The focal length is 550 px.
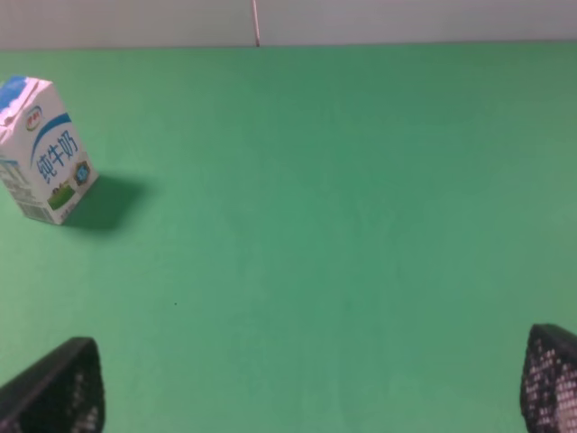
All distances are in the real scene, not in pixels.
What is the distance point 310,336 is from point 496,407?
5.25 inches

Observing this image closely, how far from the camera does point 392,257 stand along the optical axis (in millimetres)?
453

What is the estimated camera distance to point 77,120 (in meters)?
0.592

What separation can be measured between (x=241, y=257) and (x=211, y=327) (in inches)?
2.68

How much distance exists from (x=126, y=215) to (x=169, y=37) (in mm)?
269

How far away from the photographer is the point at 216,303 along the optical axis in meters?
0.432

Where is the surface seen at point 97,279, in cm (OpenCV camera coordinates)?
(-15.8, 5.1, 45.4)

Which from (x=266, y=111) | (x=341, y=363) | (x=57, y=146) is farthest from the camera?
(x=266, y=111)

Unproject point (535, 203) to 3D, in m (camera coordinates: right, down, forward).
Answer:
(0.214, -0.012, 0.484)

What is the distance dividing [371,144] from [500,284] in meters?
0.188

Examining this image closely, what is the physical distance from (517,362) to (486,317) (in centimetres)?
3.8

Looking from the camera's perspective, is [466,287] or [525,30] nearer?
[466,287]

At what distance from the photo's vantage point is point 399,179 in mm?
512

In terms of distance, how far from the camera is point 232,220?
1.602ft

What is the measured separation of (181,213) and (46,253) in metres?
0.118

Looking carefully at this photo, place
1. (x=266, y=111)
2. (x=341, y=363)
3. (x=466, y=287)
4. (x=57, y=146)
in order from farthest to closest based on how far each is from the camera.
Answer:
(x=266, y=111) > (x=57, y=146) > (x=466, y=287) > (x=341, y=363)

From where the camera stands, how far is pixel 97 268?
460mm

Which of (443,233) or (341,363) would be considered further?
(443,233)

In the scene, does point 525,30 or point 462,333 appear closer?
point 462,333

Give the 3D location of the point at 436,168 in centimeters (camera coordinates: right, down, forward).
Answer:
(13.8, -4.7, 51.9)

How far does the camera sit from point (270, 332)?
413 millimetres

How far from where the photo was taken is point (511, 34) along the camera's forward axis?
2.109ft

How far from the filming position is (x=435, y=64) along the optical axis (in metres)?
0.629
